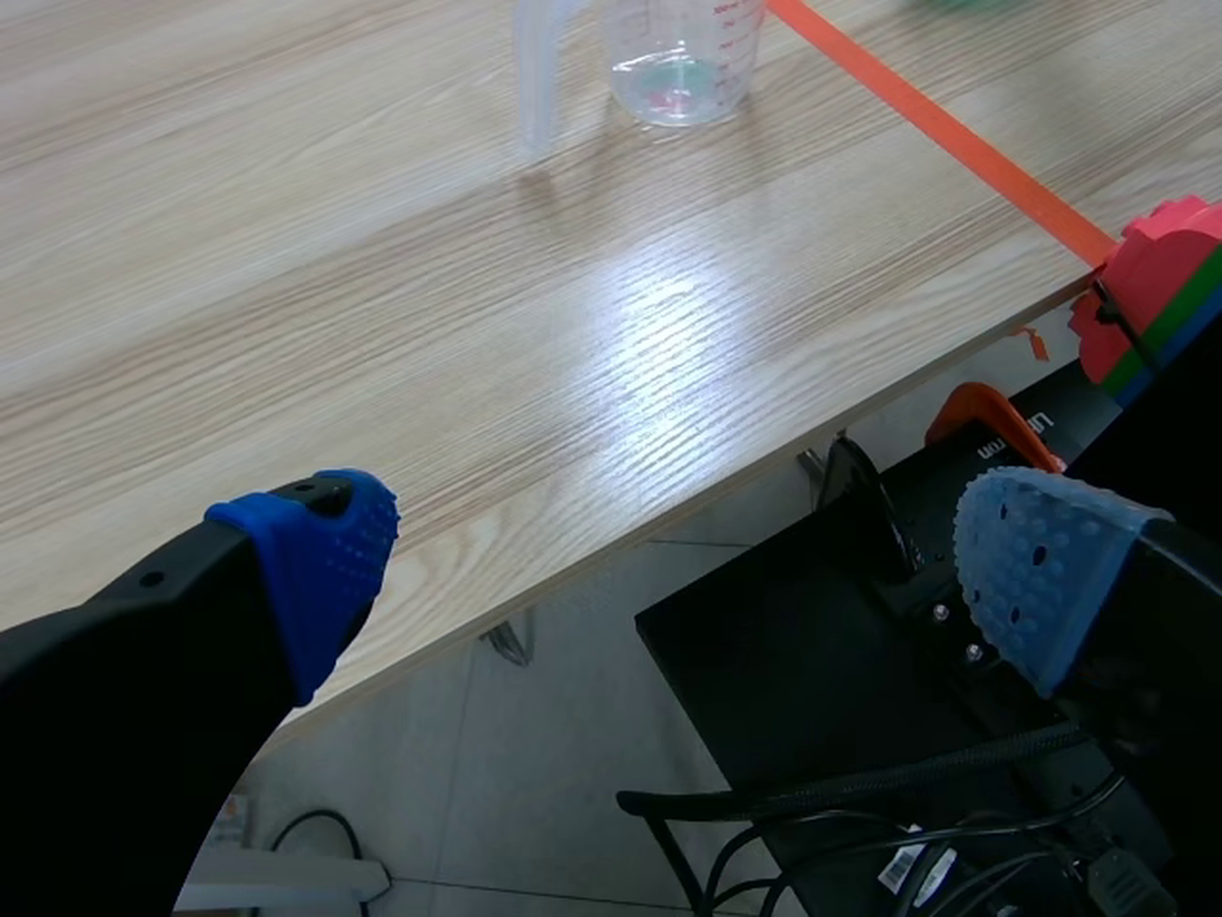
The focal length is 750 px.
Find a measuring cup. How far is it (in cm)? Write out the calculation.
Location: (680, 56)
Opposite edges: (608, 63), (753, 63)
Size in pixels = 753 - 608 = 145 px
Actual size ≈ 7.1 cm
Depth = focal length * actual size / size in pixels = 750 * 7.1 / 145 = 36.7 cm
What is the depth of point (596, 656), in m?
1.001
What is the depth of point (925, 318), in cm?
32.0
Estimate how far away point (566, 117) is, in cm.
39.5
